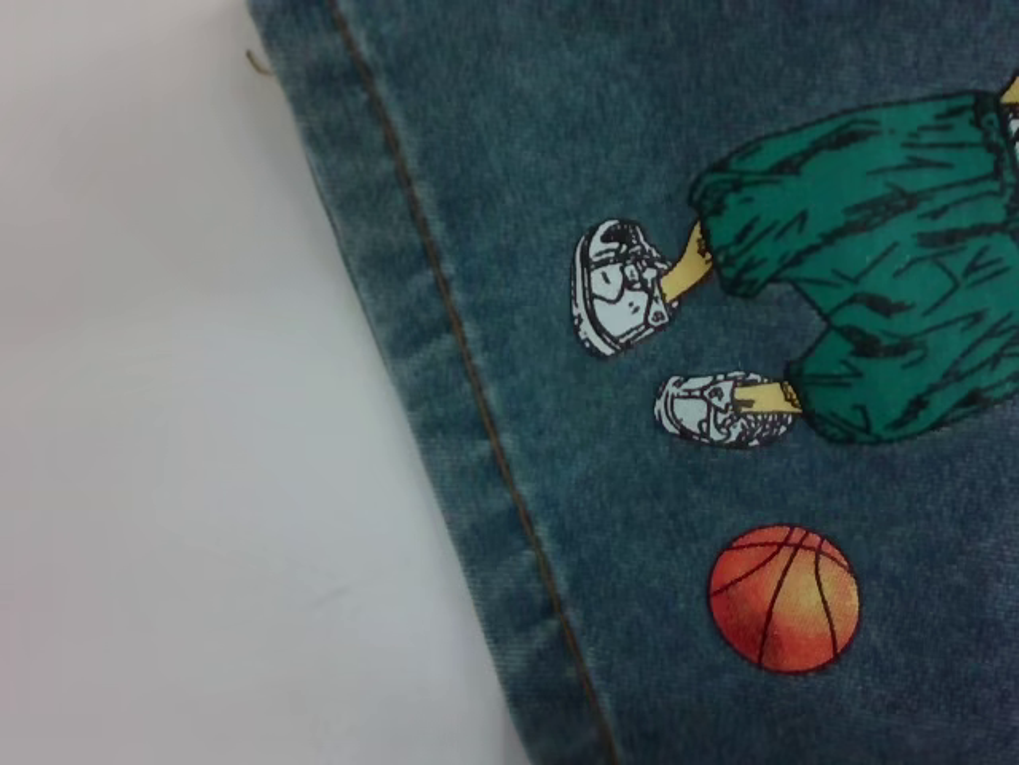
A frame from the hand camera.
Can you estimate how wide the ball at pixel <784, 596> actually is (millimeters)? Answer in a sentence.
A gripper closing on the ball at pixel <784, 596> needs an opening of about 27 millimeters.
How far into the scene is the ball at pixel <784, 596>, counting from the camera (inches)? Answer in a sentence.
The range from the camera to the ball at pixel <784, 596> is 7.3 inches.
